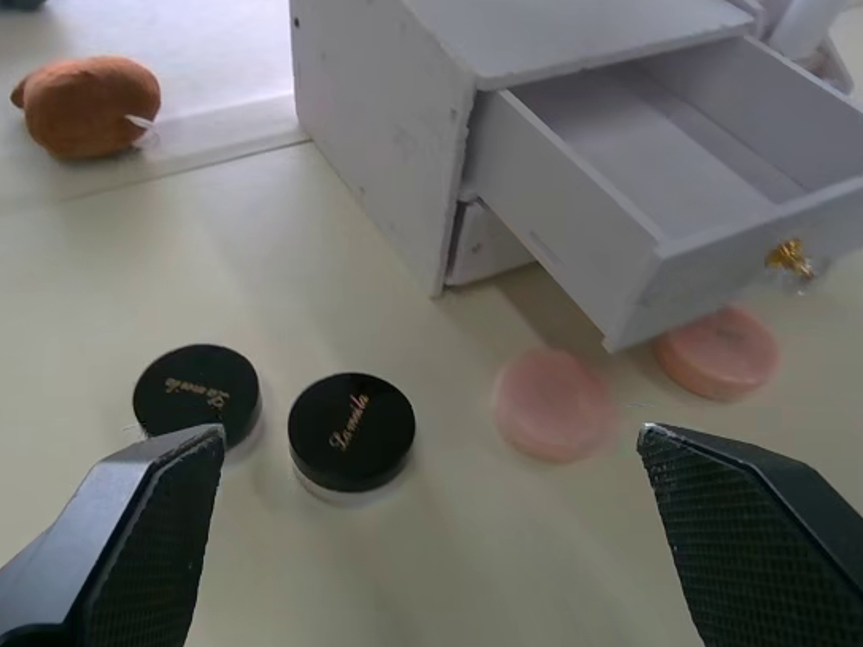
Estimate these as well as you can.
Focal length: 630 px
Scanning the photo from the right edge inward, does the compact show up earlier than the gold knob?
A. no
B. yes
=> A.
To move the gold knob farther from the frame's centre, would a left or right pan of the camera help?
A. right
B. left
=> B.
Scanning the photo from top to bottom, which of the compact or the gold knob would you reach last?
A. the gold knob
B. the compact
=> B.
